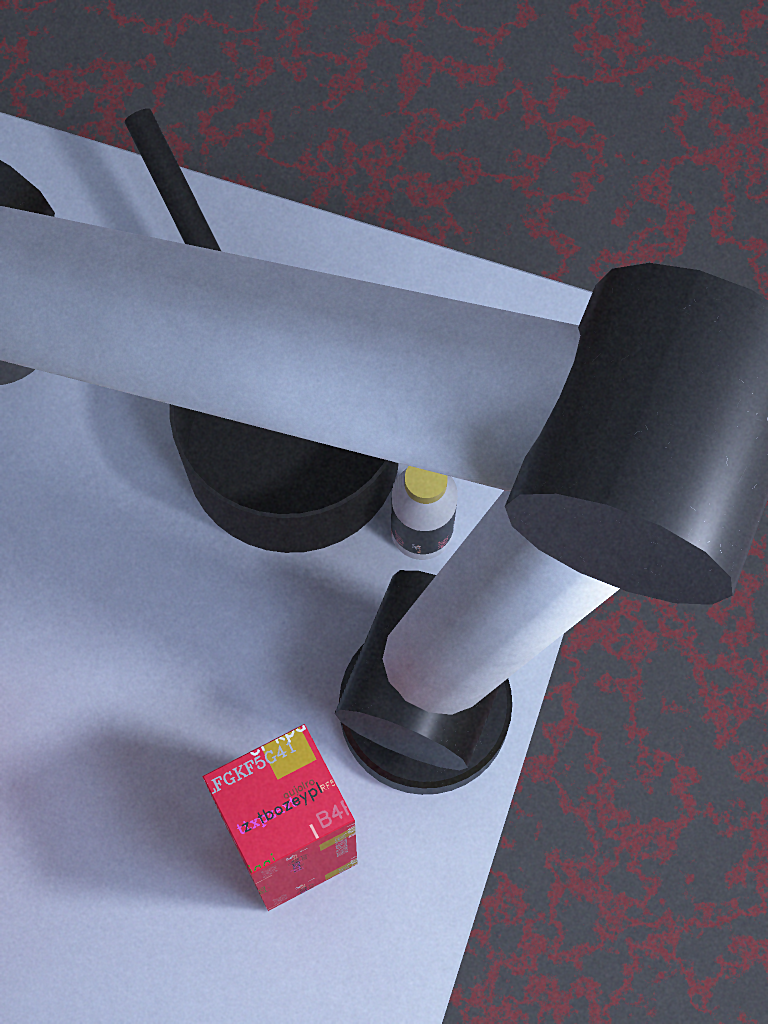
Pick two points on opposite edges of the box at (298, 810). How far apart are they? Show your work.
Real size ≈ 7.1 cm
Opposite edges: (234, 843), (338, 790)
Size in pixels = √((338 - 234)² + (843 - 790)²) = 117 px
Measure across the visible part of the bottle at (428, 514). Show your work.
Real size ≈ 4.5 cm
Opposite edges: (391, 509), (454, 518)
Size in pixels = √((454 - 391)² + (518 - 509)²) = 64 px
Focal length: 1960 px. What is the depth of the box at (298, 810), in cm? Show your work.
Depth = focal length · real size / size in pixels = 1960 · 7.1 / 117 = 118.9 cm
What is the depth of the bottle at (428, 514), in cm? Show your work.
Depth = focal length · real size / size in pixels = 1960 · 4.5 / 64 = 137.8 cm
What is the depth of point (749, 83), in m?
2.428
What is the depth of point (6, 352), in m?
0.932
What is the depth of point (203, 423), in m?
1.506
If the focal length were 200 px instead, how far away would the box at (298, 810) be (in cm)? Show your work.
Depth = focal length · real size / size in pixels = 200 · 7.1 / 117 = 12.1 cm
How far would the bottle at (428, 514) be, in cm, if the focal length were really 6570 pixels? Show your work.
Depth = focal length · real size / size in pixels = 6570 · 4.5 / 64 = 462.0 cm
